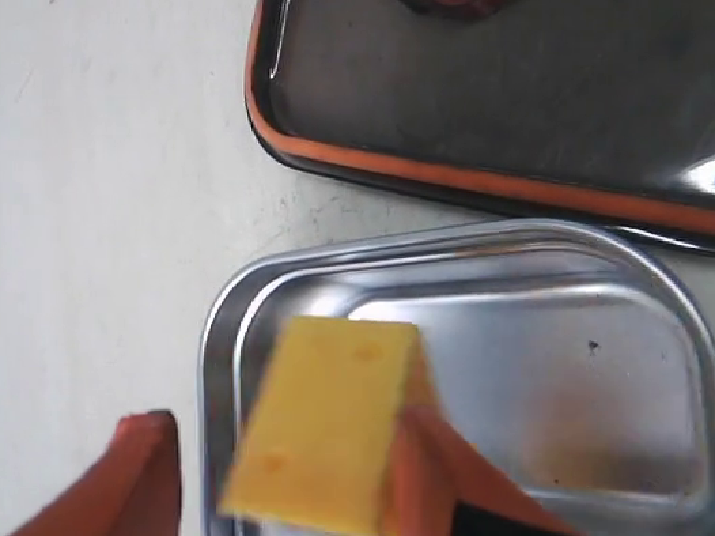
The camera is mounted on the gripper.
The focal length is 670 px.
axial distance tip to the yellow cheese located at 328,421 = 0.5 inches
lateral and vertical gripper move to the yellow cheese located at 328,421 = Right 0.3 inches, up 0.0 inches
